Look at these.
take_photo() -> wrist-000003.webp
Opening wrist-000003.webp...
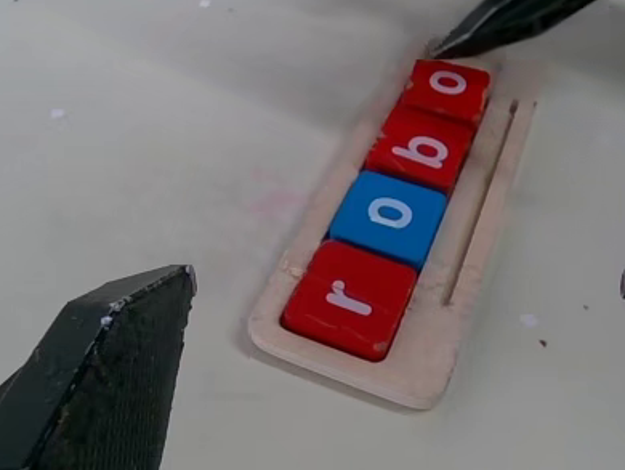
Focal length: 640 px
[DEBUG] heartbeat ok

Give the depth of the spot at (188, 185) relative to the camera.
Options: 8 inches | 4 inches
8 inches
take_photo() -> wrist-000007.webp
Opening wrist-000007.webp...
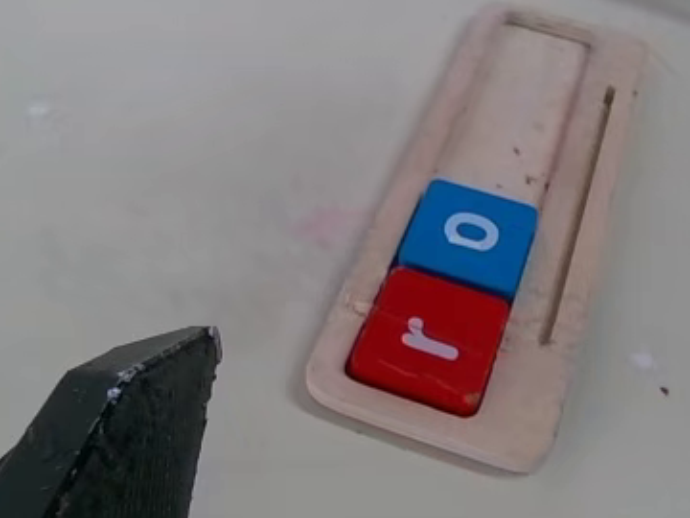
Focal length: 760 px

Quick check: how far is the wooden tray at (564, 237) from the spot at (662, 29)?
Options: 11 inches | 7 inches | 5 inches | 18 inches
5 inches
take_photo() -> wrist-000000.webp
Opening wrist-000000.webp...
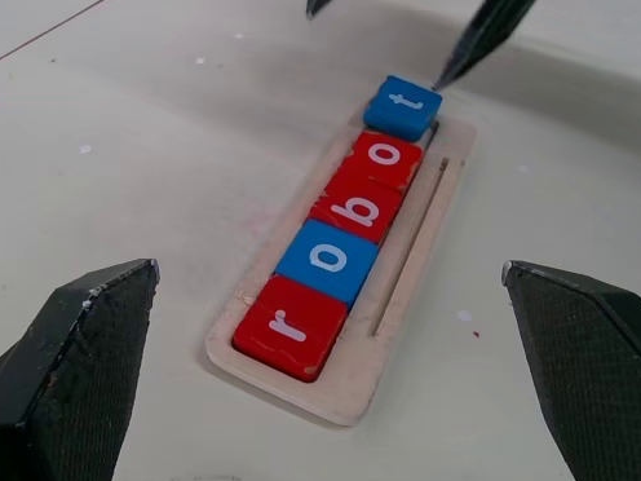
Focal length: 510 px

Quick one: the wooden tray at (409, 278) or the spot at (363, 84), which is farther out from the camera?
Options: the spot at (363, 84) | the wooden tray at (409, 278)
the spot at (363, 84)
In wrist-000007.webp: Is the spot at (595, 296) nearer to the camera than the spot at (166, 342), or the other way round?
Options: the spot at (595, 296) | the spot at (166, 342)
the spot at (166, 342)
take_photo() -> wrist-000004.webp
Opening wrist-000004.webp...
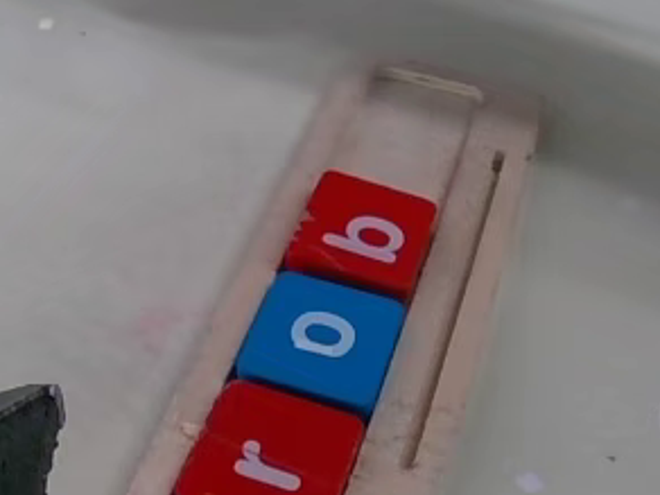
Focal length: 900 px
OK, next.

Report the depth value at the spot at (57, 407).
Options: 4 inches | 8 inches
4 inches
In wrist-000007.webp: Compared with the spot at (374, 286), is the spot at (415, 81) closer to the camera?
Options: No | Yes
No
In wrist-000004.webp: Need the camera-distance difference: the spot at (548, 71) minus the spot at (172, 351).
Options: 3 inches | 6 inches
3 inches
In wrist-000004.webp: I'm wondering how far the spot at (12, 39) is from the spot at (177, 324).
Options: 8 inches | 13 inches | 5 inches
5 inches
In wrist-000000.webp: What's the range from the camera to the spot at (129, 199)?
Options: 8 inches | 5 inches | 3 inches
8 inches
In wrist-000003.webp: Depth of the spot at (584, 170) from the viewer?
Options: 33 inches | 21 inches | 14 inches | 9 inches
9 inches
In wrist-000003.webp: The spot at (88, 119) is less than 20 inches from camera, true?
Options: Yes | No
Yes
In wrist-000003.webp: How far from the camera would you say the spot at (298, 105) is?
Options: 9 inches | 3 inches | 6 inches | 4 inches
9 inches
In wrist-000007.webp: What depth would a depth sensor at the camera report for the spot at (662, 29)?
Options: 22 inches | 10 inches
10 inches
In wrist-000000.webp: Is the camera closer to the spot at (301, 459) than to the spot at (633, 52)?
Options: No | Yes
Yes
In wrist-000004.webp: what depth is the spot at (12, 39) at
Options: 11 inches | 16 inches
11 inches
